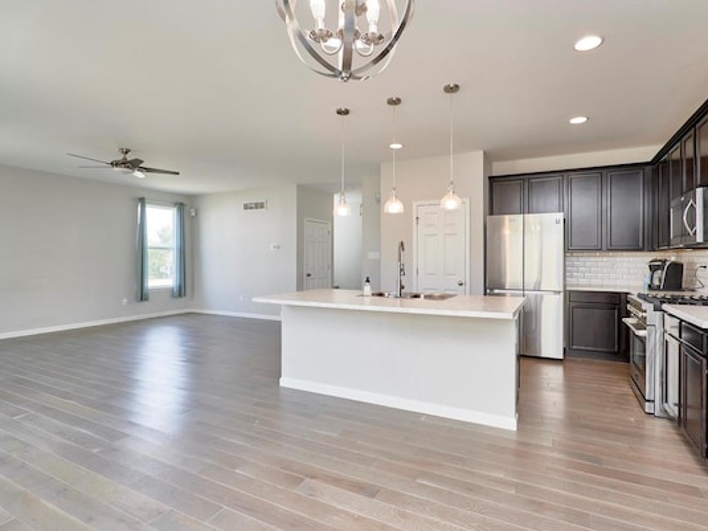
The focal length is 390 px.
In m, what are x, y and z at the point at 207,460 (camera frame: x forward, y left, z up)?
(2.53, 0.92, -1.23)

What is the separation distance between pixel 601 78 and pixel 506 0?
4.57 feet

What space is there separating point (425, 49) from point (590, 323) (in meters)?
3.85

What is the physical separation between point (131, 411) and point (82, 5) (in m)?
2.91

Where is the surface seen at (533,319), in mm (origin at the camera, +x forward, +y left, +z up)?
(4753, -2291, -687)

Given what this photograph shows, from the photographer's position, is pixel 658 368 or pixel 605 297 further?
pixel 605 297

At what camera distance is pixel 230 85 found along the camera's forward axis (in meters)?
3.33

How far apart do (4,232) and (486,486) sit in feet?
25.5

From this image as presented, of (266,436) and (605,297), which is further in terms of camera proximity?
(605,297)

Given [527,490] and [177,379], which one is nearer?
[527,490]

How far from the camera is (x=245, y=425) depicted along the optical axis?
302 centimetres

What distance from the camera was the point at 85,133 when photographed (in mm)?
4719

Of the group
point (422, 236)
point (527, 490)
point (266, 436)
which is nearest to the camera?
point (527, 490)

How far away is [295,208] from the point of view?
7941mm

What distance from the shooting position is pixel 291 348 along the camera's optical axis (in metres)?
3.90

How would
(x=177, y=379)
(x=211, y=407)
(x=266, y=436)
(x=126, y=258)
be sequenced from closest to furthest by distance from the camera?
(x=266, y=436) → (x=211, y=407) → (x=177, y=379) → (x=126, y=258)

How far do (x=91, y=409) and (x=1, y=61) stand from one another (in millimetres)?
2763

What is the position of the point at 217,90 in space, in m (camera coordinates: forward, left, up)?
(3.44, 1.16, 1.51)

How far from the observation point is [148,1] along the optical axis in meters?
2.27

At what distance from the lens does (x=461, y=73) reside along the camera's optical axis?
2950mm

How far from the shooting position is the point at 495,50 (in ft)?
8.59

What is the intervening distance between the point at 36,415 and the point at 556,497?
152 inches

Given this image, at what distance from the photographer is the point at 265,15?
2350 mm
